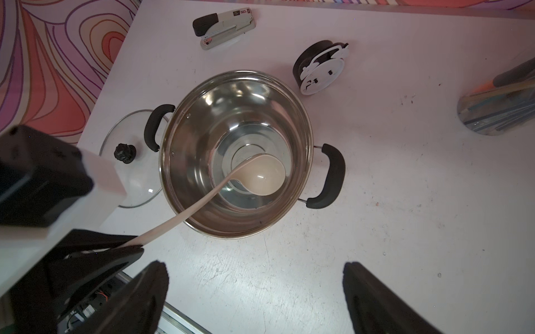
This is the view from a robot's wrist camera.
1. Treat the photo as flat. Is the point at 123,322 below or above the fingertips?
Below.
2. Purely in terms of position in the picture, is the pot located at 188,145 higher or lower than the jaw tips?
Higher.
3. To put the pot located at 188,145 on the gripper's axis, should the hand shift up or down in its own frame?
Down.
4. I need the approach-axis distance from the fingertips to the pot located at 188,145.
~298 mm.
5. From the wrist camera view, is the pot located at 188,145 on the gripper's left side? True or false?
True.
